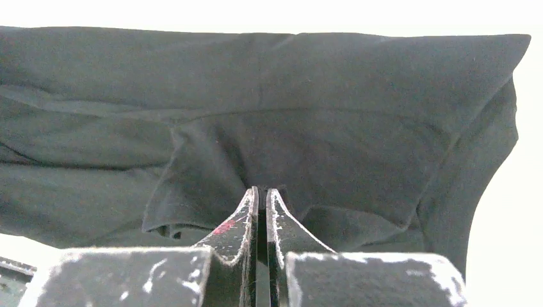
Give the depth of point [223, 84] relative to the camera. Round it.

Maybe 0.25 m.

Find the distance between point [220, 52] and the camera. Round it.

Its depth is about 0.25 m.

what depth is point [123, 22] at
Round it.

Estimated at 0.27 m.

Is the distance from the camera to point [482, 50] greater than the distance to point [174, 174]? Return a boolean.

false

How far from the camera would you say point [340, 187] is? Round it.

Point [340, 187] sits about 0.24 m away.

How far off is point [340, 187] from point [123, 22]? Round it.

Straight line: 0.27 m.

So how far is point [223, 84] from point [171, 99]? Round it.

Close to 0.05 m.

